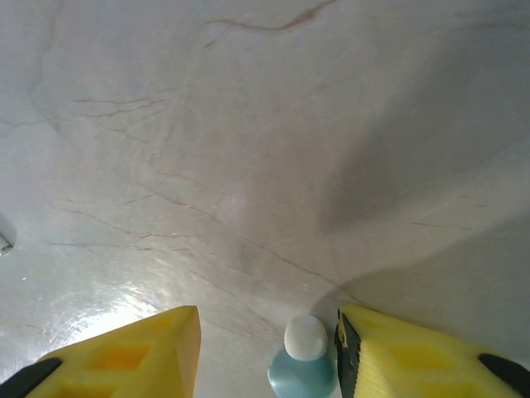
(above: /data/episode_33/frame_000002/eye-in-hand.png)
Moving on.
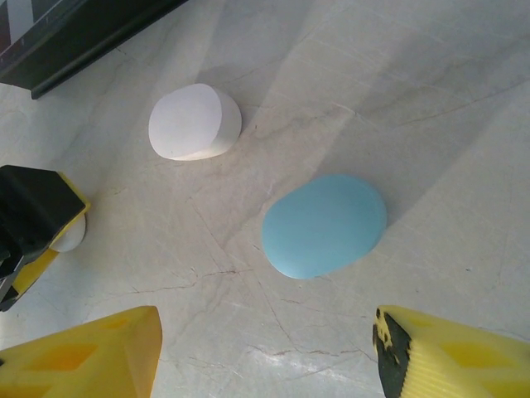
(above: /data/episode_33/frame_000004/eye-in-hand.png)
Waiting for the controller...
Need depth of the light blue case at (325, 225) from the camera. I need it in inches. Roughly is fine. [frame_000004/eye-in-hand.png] 6 inches
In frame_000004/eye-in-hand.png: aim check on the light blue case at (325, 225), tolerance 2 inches yes
